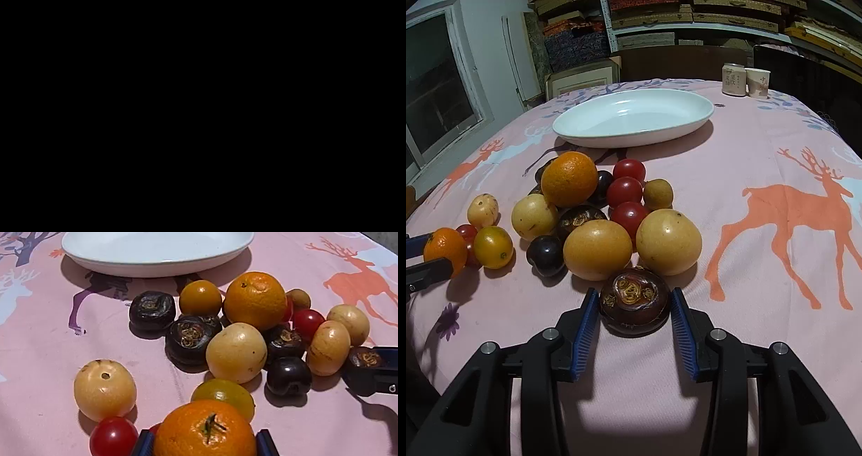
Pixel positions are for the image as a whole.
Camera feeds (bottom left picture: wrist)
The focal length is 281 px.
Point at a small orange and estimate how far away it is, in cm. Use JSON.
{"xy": [205, 449], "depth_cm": 10.2}
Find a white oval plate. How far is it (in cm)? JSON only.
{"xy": [158, 239], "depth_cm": 37.0}
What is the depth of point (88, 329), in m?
0.237
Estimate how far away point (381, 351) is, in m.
0.199
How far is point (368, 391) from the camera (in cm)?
18.8
